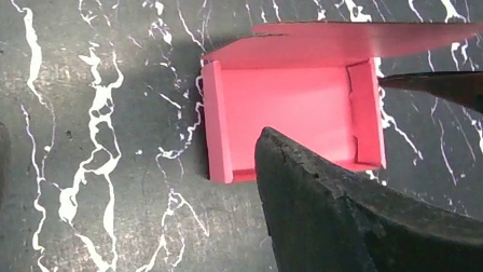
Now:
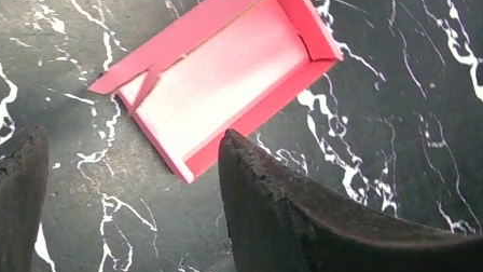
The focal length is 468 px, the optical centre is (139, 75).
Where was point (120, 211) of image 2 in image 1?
[181, 208]
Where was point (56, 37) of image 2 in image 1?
[164, 46]
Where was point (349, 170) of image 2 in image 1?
hidden
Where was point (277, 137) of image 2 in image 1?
hidden
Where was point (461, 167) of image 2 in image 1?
hidden
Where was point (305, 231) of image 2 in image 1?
on the gripper
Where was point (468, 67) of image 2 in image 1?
out of view
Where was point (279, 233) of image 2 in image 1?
on the gripper
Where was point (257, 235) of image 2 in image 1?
on the gripper
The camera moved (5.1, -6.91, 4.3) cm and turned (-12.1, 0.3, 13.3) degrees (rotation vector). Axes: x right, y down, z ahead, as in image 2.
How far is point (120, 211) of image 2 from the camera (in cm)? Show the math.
Match in image 1: (181, 208)
Lens distortion: small
Corrected for the turn = (181, 208) rotated by (12.1, -0.3, -13.3) degrees = (194, 94)
Parallax in y = 94 - 211 = -117 px
Pixels from centre = 94 - 75 = 19 px
Depth = (focal length * move down - pixels from centre * move ahead) / parallax = (468 * (-6.91) - 19 * 4.3) / (-117) = (-3233.88 - 81.7) / (-117) = -3315.58 / (-117) = 28.3 cm
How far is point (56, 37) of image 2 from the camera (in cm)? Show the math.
Match in image 1: (164, 46)
Lens distortion: small
Corrected for the turn = (164, 46) rotated by (12.1, -0.3, -13.3) degrees = (143, -60)
Parallax in y = -60 - 37 = -97 px
Pixels from centre = -60 - 75 = -135 px
Depth = (focal length * move down - pixels from centre * move ahead) / parallax = (468 * (-6.91) - (-135) * 4.3) / (-97) = (-3233.88 - (-580.5)) / (-97) = -2653.38 / (-97) = 27.4 cm
